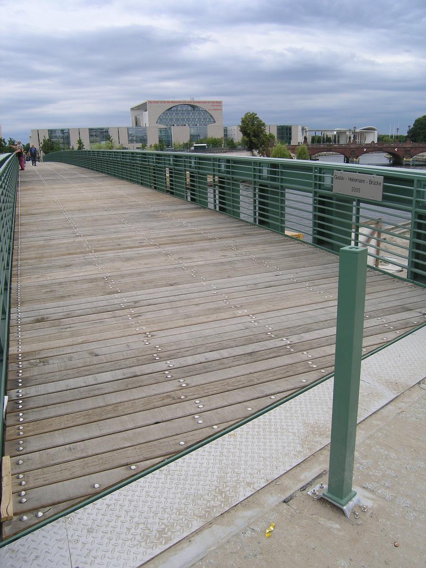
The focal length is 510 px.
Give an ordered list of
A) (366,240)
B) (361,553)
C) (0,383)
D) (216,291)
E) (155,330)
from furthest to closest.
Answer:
(366,240) > (216,291) > (155,330) > (0,383) > (361,553)

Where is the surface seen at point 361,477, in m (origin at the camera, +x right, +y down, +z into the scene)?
(0.78, 1.02, 2.67)

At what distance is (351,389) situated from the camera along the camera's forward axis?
7.61 feet

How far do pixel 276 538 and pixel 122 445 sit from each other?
1.15 meters

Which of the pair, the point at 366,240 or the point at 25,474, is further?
the point at 366,240

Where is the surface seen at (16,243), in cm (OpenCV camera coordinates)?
(-350, -73, 901)

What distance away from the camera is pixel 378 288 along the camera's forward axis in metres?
5.85

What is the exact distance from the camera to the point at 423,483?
2615mm

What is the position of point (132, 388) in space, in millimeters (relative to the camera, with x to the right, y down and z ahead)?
(-595, 773, 3729)

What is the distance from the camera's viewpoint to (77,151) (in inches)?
1391

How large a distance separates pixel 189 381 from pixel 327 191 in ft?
14.5

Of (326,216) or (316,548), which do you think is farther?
(326,216)

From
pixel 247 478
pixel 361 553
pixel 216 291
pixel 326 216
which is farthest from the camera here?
pixel 326 216

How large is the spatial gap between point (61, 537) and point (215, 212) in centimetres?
936

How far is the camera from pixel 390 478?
105 inches

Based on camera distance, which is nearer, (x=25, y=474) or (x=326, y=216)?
(x=25, y=474)

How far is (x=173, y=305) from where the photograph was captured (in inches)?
215

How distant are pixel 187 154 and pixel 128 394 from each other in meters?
9.48

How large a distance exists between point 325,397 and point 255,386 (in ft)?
1.67

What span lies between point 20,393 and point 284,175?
5.98 meters

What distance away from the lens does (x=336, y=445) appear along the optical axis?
2.41 metres

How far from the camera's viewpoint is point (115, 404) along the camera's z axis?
11.6 ft

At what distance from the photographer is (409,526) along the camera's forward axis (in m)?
2.33
